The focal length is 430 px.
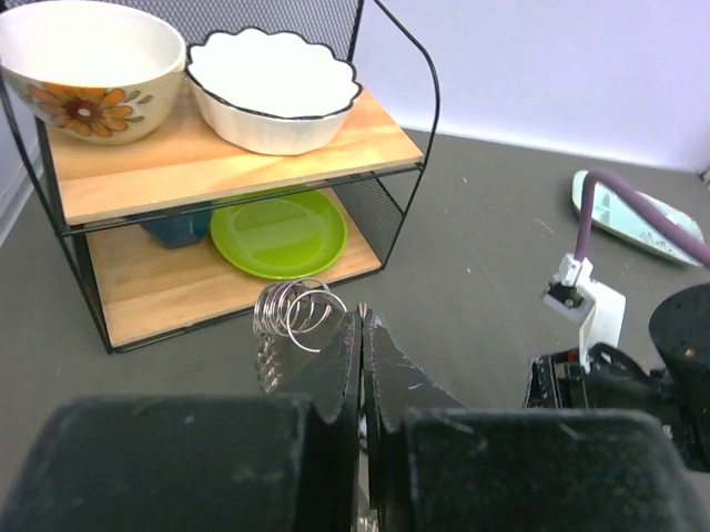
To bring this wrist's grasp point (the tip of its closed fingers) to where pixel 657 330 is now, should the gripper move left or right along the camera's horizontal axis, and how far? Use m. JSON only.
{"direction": "right", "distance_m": 0.159}

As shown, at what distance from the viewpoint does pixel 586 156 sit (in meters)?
0.815

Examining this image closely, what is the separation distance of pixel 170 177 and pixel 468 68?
0.551 m

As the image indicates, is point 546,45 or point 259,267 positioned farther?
point 546,45

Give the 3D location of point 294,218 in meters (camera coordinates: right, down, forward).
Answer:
(-0.077, -0.056, 0.504)

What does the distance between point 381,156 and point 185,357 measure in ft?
0.842

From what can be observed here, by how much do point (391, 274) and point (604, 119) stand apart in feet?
1.851

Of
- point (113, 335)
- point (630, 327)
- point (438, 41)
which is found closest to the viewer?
point (113, 335)

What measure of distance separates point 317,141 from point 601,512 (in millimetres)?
347

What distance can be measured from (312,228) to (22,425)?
0.316 metres

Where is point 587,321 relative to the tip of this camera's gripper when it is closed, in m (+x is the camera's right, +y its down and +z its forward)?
(0.160, 0.020, 0.157)

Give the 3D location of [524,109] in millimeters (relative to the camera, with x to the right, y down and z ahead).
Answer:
(287, -277, 757)

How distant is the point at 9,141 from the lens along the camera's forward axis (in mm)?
502

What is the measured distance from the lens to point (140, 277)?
0.427 meters

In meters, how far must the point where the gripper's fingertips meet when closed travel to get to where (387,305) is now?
0.344

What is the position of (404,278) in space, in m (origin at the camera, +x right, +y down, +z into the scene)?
(0.052, 0.014, 0.521)

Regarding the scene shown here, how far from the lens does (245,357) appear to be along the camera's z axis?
41.5 centimetres

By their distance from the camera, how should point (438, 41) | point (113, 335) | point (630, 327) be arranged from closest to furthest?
1. point (113, 335)
2. point (630, 327)
3. point (438, 41)

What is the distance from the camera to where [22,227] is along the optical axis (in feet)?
1.470

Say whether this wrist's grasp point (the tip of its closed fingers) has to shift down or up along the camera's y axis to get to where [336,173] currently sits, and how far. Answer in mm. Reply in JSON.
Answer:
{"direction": "up", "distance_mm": 96}

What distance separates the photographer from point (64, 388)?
362 mm

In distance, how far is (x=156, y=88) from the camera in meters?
0.283

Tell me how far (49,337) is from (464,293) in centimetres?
43.1

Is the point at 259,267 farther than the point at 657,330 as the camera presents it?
Yes

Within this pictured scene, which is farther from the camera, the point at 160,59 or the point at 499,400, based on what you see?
the point at 499,400

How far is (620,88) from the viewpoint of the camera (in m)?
0.743

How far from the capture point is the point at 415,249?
555 mm
